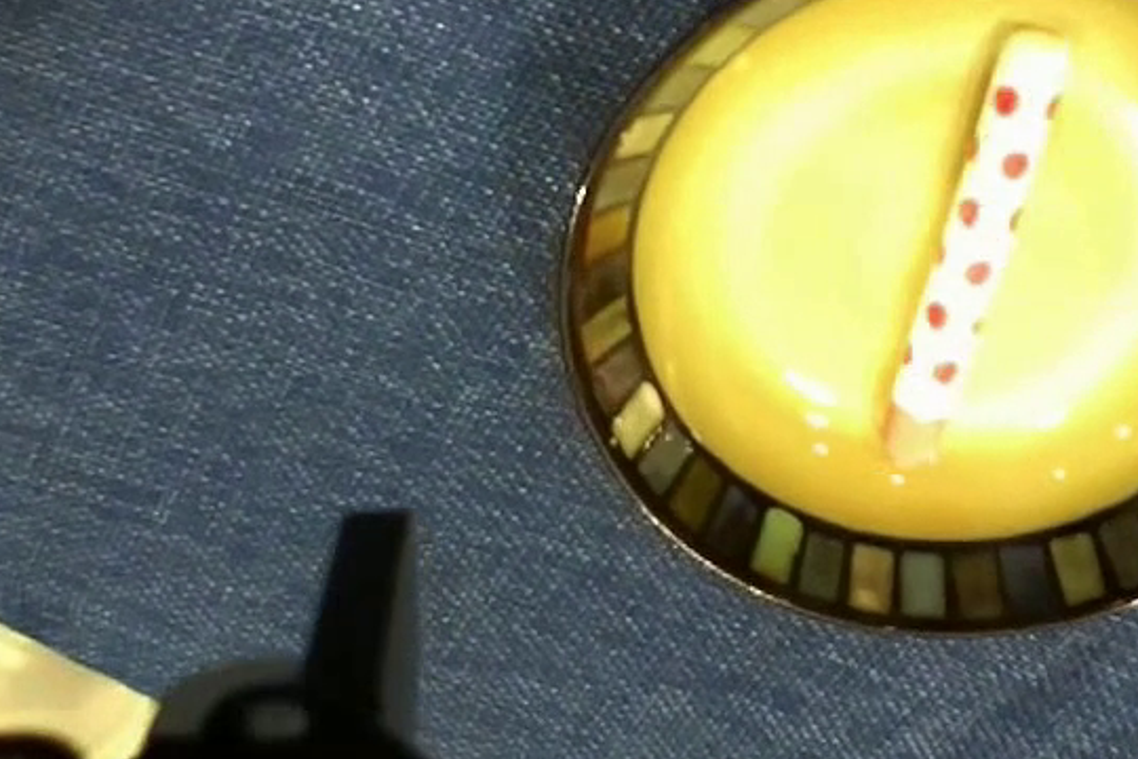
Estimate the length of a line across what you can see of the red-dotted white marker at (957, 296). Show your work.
Actual size ≈ 12.4 cm
Edges: (902, 467), (1043, 32)
Size in the image = sqrt((1043 - 902)^2 + (467 - 32)^2) = 457 px
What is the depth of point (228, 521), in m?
0.508
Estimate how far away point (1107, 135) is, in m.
0.389
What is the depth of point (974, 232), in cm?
40.1
